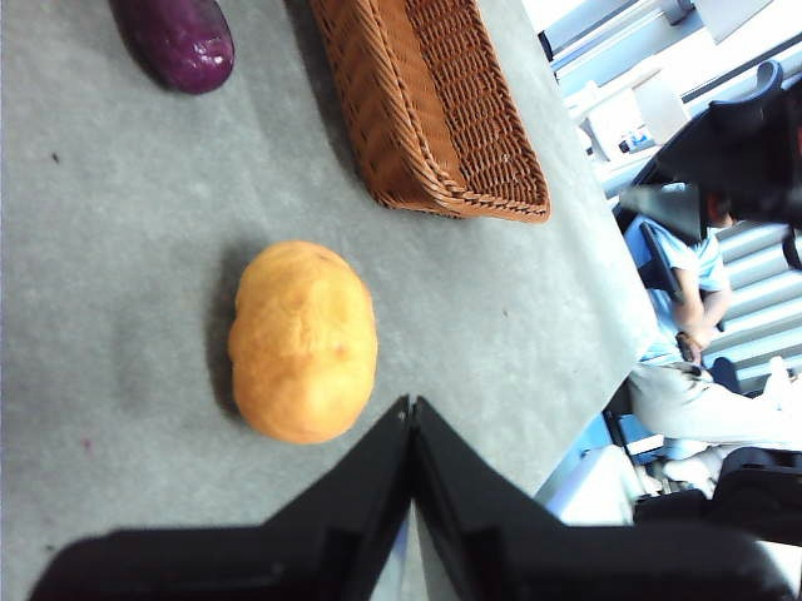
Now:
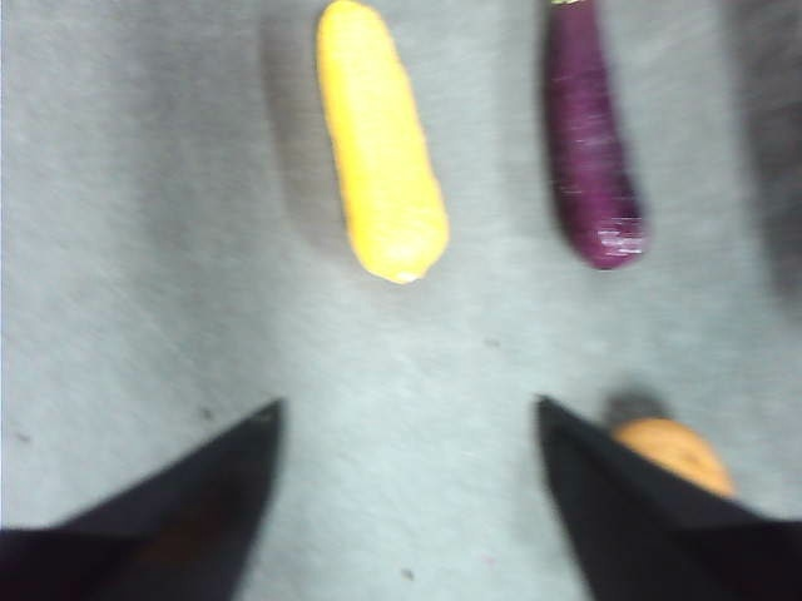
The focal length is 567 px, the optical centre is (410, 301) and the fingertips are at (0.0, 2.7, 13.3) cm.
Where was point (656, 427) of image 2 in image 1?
[294, 246]
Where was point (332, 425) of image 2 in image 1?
out of view
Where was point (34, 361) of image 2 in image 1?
out of view
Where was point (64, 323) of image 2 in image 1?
out of view
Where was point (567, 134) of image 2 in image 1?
out of view
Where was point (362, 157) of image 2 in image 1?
out of view
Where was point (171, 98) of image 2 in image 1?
out of view
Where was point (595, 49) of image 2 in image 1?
out of view
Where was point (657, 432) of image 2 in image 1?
[297, 248]
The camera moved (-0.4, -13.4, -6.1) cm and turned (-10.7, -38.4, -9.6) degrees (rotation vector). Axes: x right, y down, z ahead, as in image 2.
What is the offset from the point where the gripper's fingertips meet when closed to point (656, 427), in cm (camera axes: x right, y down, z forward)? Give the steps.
Same point in image 1: (294, 246)
Lens distortion: small
Without the rotation = (294, 246) rotated by (10.7, 38.4, 9.6) degrees = (724, 134)
Parallax in y = 134 - 427 = -293 px
Pixels from centre = 134 - 301 = -167 px
Depth = (focal length · move down - pixels from centre · move ahead) / parallax = (567 · (-13.4) - (-167) · (-6.1)) / (-293) = (-7597.8 - 1018.7) / (-293) = -8616.5 / (-293) = 29.4 cm
Right of the camera ≈ 12.6 cm
Down from the camera ≈ 6.5 cm
Offset = (right, down, depth) - fingertips = (12.6, 6.5, 29.4) - (0.0, 2.7, 13.3) = (12.6, 3.8, 16.1) cm
Between the fingers? no
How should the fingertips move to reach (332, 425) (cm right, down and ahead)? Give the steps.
Same point in image 1: out of view, so can't triangulate
Depth ≈ 28.0 cm
Right of the camera = (x - centre x) · depth / focal length = (332 - 410) · 28.0 / 567 = -3.9 cm
Down from the camera = (y - centre y) · depth / focal length = (425 - 301) · 28.0 / 567 = 6.1 cm
Offset = (right, down, depth) - fingertips = (-3.9, 6.1, 28.0) - (0.0, 2.7, 13.3) = (-3.9, 3.4, 14.7) cm
Between the fingers? no
